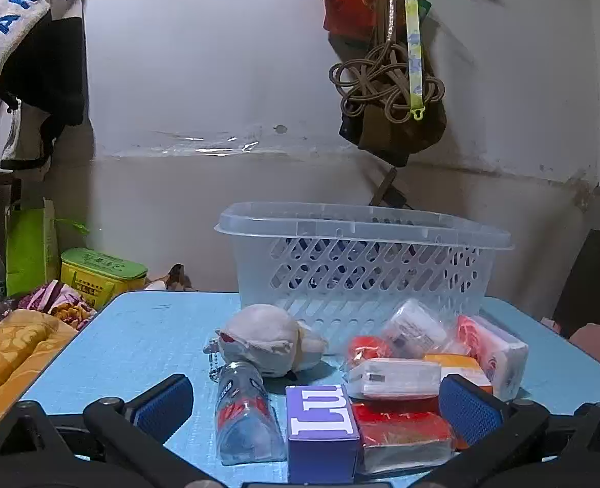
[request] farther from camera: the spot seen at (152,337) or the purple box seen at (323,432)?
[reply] the spot seen at (152,337)
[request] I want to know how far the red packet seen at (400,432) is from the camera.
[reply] 201 millimeters
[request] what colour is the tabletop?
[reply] the tabletop is light blue.
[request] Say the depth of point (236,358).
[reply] 272 millimeters
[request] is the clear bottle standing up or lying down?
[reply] lying down
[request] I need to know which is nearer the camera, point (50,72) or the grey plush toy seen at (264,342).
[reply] the grey plush toy seen at (264,342)
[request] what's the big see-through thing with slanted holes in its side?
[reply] a plastic basket
